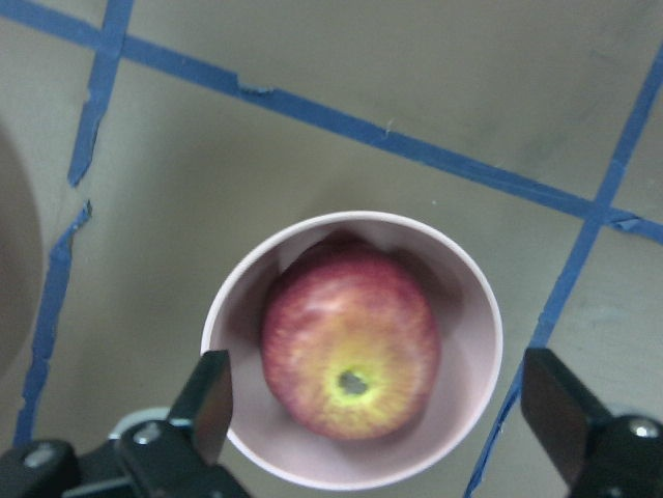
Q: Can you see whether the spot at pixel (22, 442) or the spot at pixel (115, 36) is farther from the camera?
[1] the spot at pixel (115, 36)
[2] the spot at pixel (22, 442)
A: [2] the spot at pixel (22, 442)
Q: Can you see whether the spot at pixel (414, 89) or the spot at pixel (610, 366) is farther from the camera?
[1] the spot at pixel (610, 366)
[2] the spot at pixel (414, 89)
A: [1] the spot at pixel (610, 366)
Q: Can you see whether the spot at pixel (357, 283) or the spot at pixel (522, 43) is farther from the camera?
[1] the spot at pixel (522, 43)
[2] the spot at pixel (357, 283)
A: [1] the spot at pixel (522, 43)
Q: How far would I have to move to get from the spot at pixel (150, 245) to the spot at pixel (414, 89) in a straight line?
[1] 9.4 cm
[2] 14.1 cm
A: [2] 14.1 cm
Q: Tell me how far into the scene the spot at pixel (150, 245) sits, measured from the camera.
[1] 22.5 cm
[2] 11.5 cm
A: [1] 22.5 cm
